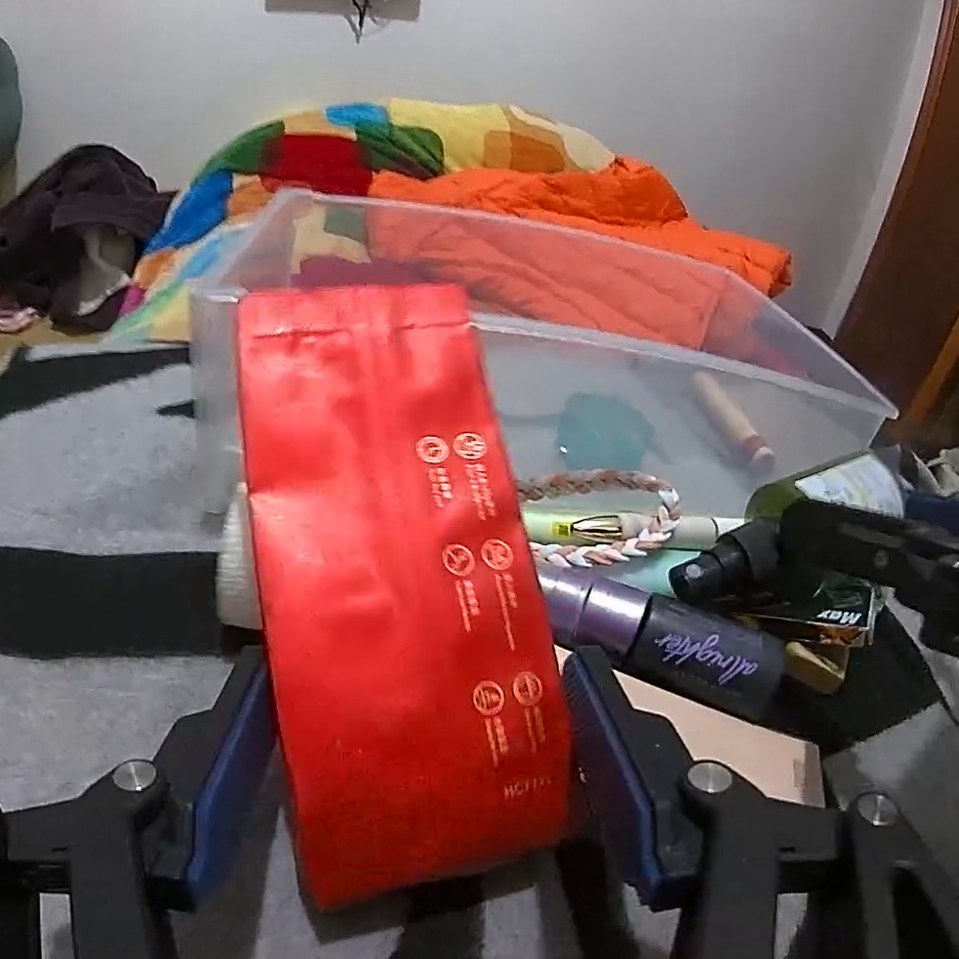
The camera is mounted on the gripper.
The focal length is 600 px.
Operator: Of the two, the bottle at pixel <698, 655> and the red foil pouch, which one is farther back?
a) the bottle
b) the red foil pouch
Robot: a) the bottle
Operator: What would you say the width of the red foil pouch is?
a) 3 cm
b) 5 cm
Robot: b) 5 cm
